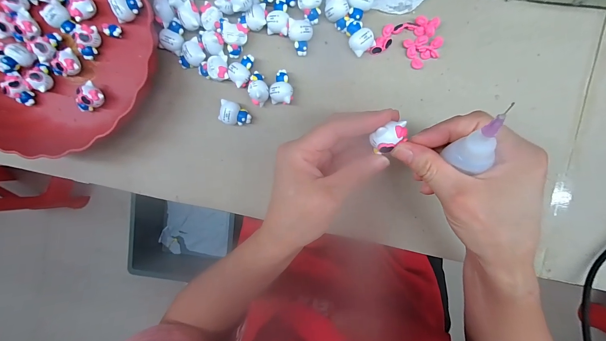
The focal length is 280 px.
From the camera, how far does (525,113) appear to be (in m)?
0.283

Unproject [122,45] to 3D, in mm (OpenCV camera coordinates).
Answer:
(-210, -146, 321)

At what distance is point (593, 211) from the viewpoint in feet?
0.904

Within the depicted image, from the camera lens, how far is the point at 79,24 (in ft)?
1.029

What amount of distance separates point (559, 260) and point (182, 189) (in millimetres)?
412

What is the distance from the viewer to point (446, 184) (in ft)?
0.608

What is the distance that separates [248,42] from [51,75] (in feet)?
0.788

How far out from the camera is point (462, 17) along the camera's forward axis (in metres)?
0.281

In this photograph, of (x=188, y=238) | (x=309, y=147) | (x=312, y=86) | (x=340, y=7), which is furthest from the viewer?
(x=188, y=238)

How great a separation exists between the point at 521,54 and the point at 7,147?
1.790 feet

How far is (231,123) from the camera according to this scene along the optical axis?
0.301 m

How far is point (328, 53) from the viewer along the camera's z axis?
0.299 m

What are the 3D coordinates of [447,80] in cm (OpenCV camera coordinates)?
(15.1, -9.4, 28.7)

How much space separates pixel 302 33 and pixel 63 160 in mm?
306

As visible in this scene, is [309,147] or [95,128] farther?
[95,128]

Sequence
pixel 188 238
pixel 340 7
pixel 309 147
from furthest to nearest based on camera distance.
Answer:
pixel 188 238
pixel 340 7
pixel 309 147

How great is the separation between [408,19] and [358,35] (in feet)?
0.191

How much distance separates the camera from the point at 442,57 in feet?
0.924

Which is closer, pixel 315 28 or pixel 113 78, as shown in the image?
pixel 315 28

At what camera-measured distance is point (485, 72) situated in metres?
0.284

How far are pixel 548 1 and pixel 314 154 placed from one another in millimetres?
282

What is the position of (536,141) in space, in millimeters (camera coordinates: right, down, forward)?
(240, -30, 284)

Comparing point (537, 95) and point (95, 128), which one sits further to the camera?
point (95, 128)
